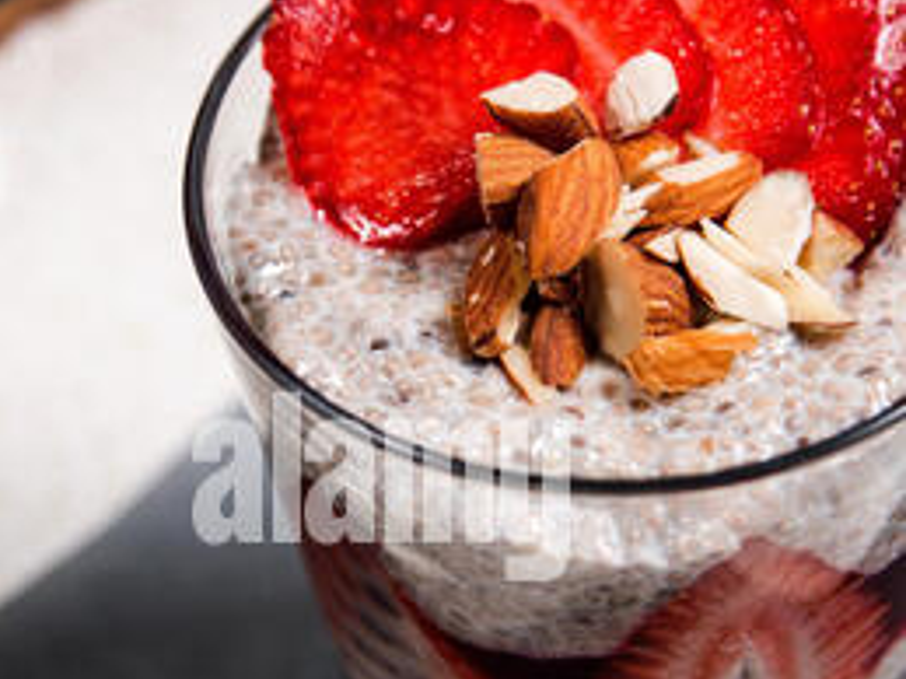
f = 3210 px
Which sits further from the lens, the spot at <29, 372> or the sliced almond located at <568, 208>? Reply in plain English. Of the sliced almond located at <568, 208> and the spot at <29, 372>, the one sitting further away is the spot at <29, 372>.
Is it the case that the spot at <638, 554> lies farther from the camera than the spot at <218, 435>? Nope
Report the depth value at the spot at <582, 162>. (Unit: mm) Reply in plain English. Judging by eye, the spot at <582, 162> is 313 millimetres from the camera.
